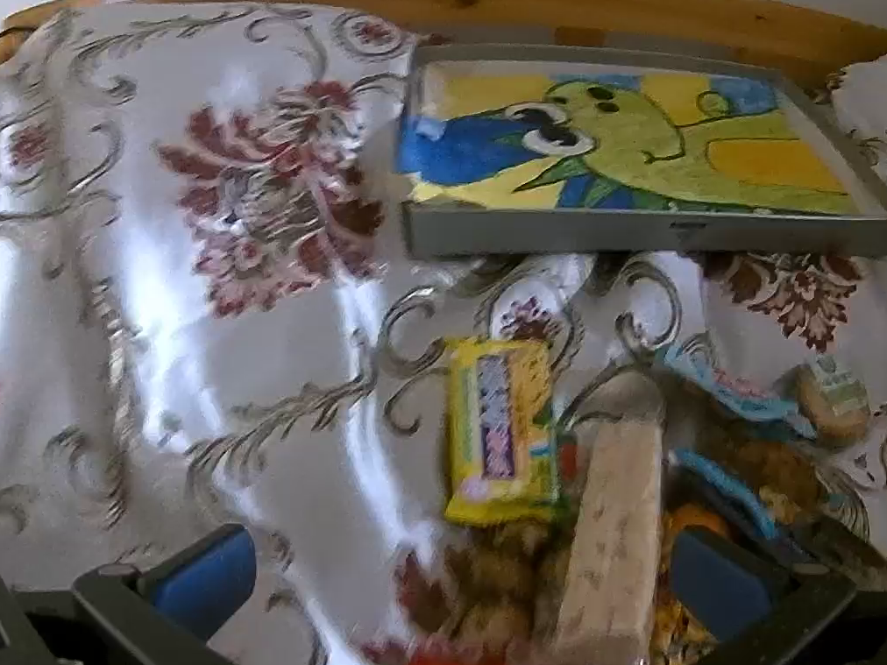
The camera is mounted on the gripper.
**Question:** Does the floral satin cloth at x=134, y=308 need to be pushed right or left to be horizontally centred in the photo?
**Answer:** right

**Question:** Is a finger opening of 6.7 centimetres too small for the yellow snack at x=500, y=384?
**Answer:** no

**Question:** For the floral satin cloth at x=134, y=308 to end up at the yellow snack at x=500, y=384, does it shift right or left?
**Answer:** right

